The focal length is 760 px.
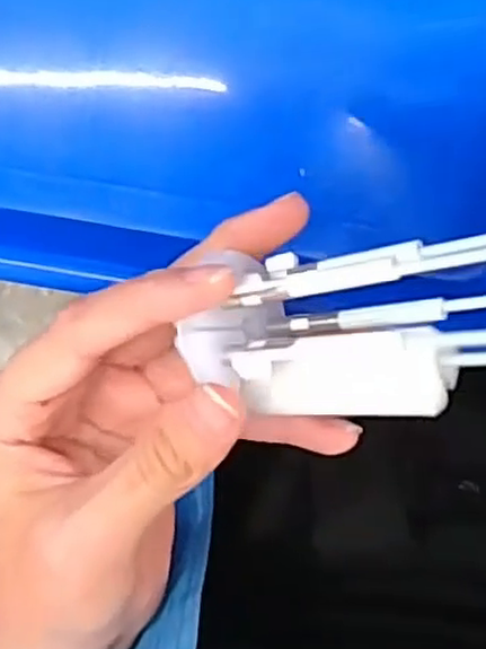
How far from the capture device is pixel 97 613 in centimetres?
19.3

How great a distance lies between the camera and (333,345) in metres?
0.17

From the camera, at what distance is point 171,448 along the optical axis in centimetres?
17.6

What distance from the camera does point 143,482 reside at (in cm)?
17.8

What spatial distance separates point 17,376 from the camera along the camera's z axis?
189 millimetres

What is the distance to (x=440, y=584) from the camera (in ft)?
0.98

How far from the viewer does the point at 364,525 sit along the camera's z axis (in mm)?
320

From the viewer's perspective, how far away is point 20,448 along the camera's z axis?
195 mm

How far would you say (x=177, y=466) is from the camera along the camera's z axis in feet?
0.58

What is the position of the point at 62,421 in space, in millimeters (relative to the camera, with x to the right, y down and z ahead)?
(-50, 26, 205)
